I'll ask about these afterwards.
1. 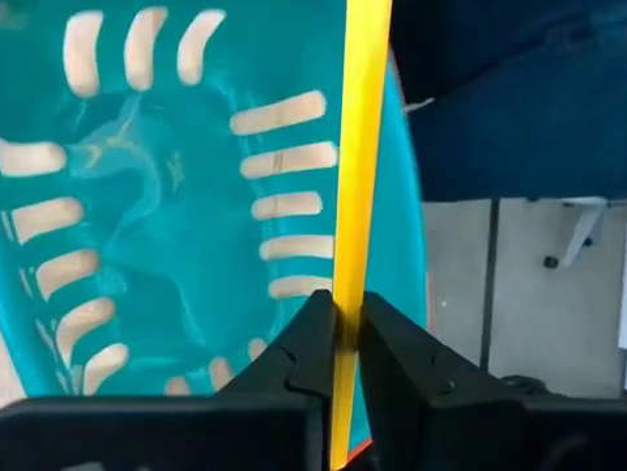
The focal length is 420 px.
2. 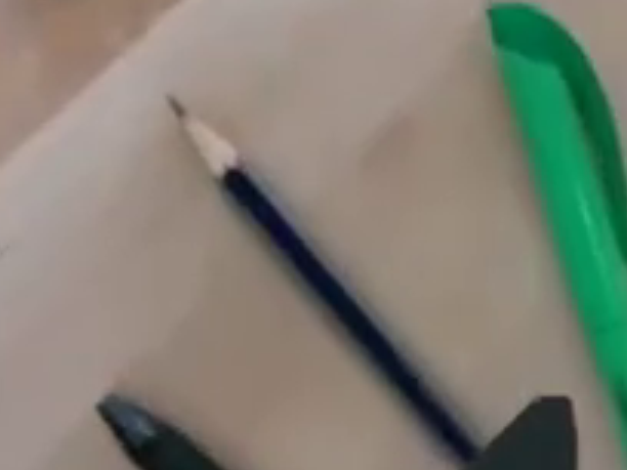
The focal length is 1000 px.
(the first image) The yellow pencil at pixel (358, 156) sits 8.4 centimetres from the camera.
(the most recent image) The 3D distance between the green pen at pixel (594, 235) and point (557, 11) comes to 4.5 centimetres.
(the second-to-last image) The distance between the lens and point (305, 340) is 7.7 centimetres.
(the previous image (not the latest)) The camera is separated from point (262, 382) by 6.2 centimetres.
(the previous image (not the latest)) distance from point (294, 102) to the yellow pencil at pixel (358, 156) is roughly 15.3 centimetres
